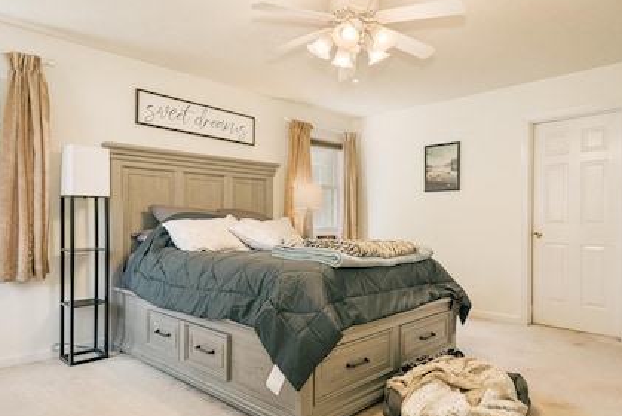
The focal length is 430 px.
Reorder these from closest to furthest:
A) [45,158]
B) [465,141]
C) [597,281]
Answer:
[45,158] → [597,281] → [465,141]

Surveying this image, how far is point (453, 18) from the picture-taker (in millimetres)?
2845

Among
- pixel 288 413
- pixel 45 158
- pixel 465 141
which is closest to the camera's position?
pixel 288 413

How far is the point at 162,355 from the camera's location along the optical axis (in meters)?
2.90

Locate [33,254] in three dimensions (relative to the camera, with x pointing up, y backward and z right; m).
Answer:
(-0.32, -3.05, -1.92)

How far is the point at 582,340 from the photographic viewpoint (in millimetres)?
3567

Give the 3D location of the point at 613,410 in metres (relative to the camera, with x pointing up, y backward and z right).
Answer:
(-1.10, -2.23, 1.65)

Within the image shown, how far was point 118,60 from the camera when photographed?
3625 millimetres

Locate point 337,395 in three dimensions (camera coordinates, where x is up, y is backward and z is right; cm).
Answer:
(-94, -213, 14)

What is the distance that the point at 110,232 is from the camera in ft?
11.3

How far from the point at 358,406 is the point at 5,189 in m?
2.65

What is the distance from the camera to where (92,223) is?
3.45 meters

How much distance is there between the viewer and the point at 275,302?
202 centimetres

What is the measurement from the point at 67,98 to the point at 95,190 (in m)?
0.85

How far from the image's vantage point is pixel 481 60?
11.7 feet

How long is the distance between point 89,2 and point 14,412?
95.3 inches

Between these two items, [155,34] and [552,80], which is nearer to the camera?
[155,34]

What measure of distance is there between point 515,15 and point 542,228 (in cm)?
227

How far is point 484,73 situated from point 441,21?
1253mm

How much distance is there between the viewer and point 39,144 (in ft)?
10.00

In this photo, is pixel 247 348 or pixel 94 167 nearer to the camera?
pixel 247 348

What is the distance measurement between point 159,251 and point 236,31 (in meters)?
1.69

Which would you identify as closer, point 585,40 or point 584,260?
point 585,40
